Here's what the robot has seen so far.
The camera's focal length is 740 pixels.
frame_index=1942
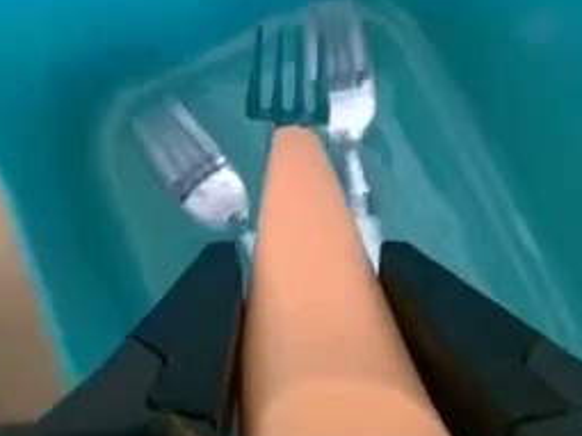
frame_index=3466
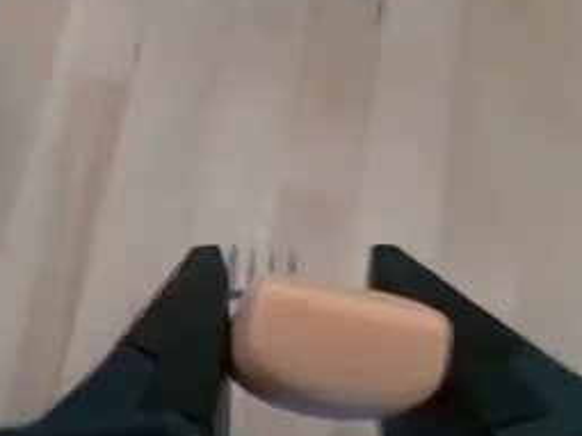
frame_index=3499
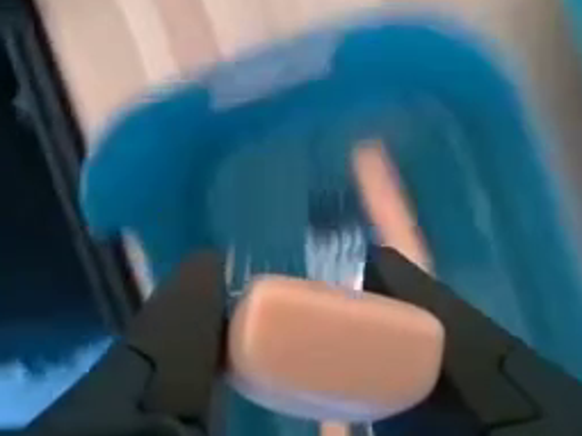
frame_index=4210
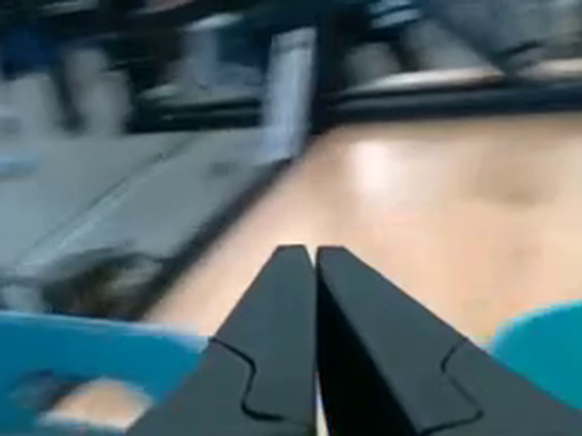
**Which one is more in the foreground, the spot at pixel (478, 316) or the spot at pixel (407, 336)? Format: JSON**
{"value": "spot at pixel (407, 336)"}

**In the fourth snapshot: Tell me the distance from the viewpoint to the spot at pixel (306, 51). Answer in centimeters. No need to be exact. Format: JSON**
{"value_cm": 78}

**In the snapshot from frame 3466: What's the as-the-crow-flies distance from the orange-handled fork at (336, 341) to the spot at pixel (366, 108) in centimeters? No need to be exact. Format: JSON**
{"value_cm": 37}

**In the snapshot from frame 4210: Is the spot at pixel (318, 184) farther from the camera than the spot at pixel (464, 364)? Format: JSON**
{"value": true}

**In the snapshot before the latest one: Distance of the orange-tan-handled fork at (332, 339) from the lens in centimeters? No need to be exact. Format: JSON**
{"value_cm": 7}

